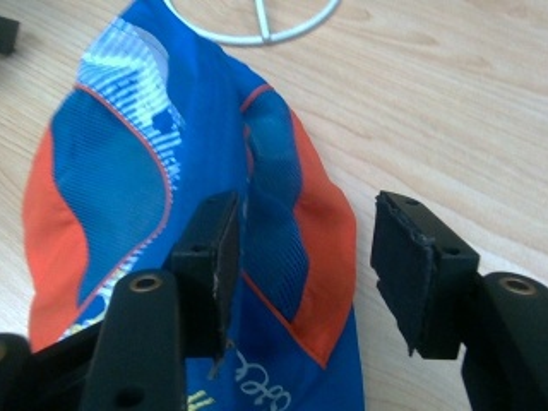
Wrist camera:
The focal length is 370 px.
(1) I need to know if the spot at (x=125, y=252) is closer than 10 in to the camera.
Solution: yes
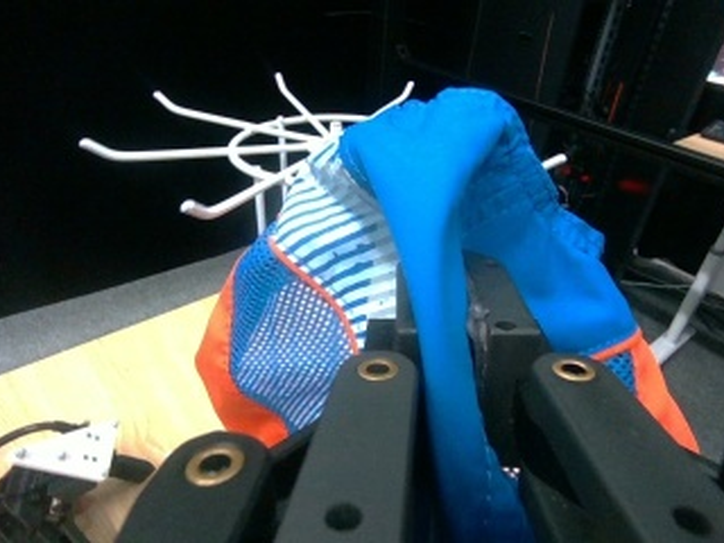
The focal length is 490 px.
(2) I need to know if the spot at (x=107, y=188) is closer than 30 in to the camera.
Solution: no
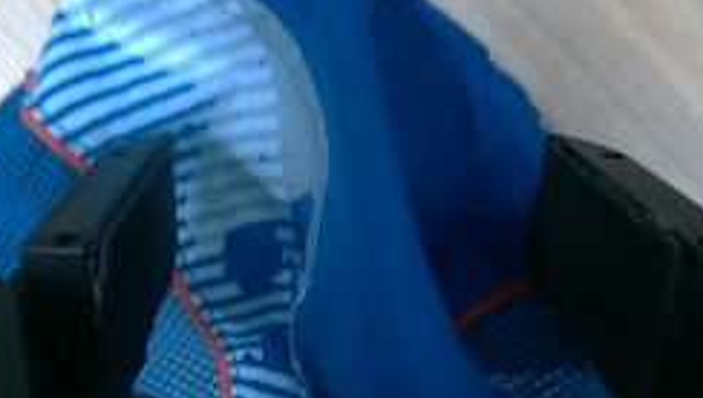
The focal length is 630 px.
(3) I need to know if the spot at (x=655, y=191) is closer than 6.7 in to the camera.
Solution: yes
